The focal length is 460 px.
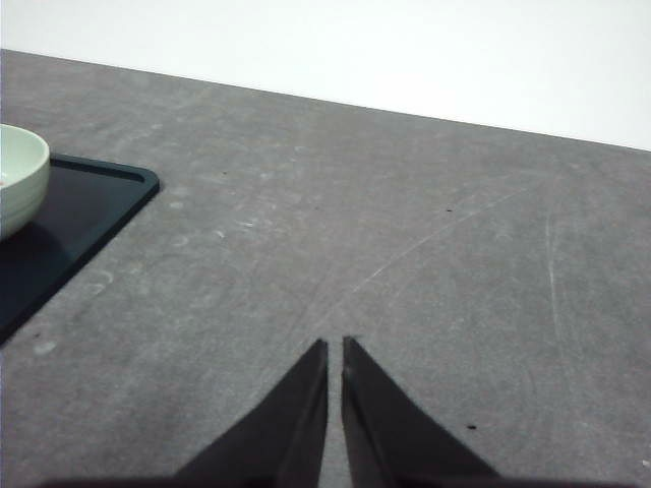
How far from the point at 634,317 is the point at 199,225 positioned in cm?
34.4

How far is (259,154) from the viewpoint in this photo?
1.677ft

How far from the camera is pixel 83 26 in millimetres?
696

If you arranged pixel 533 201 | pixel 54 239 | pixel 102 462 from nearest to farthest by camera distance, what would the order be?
pixel 102 462 < pixel 54 239 < pixel 533 201

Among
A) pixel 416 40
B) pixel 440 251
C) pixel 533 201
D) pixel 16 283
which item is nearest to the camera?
pixel 16 283

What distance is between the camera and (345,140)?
0.576 meters

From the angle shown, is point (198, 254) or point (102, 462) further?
point (198, 254)

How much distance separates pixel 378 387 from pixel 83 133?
1.681 ft

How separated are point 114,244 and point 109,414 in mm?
150

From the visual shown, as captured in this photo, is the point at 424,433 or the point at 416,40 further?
the point at 416,40

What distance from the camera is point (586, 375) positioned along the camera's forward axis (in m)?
0.290

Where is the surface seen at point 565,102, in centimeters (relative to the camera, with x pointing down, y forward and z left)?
(-20.4, 67.1, -33.4)

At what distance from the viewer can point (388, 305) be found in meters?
0.324

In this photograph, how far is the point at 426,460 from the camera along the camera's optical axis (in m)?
0.071

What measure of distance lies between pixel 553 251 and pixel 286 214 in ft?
0.790

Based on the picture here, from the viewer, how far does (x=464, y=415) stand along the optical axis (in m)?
0.255

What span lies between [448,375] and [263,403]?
0.691ft

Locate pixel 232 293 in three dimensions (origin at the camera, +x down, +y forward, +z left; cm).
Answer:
(3.5, 31.5, 7.0)

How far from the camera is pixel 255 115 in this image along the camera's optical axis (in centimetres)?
61.6

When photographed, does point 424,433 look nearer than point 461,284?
Yes

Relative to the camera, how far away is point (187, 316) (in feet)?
0.954

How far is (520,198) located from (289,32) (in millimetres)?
407

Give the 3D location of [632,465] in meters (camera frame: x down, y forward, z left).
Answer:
(0.117, 0.240, -0.156)
